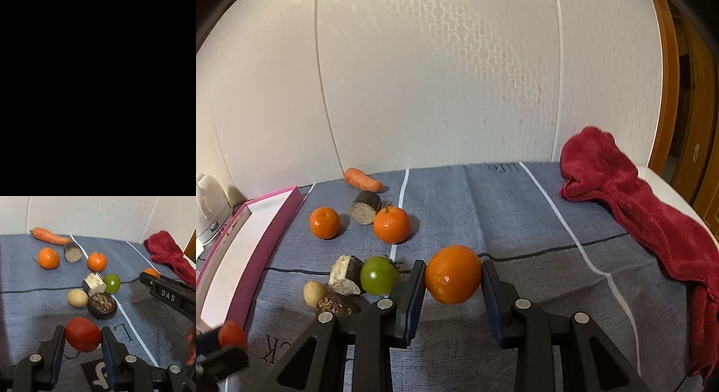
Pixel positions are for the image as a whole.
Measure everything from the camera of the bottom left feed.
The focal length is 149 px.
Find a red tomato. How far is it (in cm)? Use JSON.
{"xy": [83, 334], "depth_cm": 10.7}
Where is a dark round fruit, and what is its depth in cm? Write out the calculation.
Position in the image: (102, 306)
Edges: (95, 294), (109, 318)
Apparent span = sqrt((109 - 95)**2 + (318 - 294)**2) = 28 px
Actual span ~ 3.9 cm
Distance = focal length * actual span / apparent span = 149 * 3.9 / 28 = 20.8 cm
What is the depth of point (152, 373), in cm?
6.6
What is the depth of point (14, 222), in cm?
31.9
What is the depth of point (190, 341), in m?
0.144
